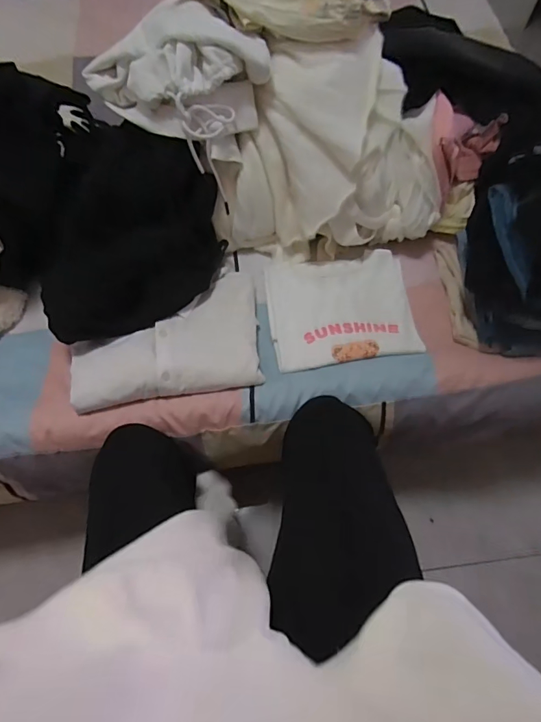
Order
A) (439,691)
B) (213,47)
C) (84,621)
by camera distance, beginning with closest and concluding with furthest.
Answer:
(439,691), (84,621), (213,47)

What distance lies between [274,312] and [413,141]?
361mm

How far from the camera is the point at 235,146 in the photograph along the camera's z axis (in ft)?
2.342

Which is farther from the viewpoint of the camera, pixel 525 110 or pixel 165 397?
pixel 525 110

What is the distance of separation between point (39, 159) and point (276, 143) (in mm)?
377

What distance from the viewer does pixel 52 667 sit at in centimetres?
30.4

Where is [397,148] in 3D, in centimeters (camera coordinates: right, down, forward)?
(21.2, -35.4, 73.4)

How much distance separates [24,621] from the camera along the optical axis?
0.326 meters

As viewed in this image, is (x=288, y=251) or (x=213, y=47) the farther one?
(x=288, y=251)

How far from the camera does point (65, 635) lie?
0.331 metres

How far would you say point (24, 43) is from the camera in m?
1.199

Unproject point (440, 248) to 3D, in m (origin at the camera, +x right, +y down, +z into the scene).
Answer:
(0.327, -0.217, 0.849)

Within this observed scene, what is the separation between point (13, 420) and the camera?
65.5 centimetres

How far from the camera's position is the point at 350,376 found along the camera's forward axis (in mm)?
685

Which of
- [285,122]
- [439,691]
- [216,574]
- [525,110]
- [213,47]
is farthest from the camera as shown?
[525,110]

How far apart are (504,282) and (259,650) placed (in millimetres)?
599

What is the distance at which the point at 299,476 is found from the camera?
2.108ft

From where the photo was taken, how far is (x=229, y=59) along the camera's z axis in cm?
61.9

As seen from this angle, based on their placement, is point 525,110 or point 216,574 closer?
point 216,574

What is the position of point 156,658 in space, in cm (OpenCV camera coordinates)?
(-9.0, 23.3, 34.5)

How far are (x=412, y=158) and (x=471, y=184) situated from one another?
164mm

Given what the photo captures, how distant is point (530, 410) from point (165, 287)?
0.650 metres

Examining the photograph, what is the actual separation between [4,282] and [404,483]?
2.982 ft
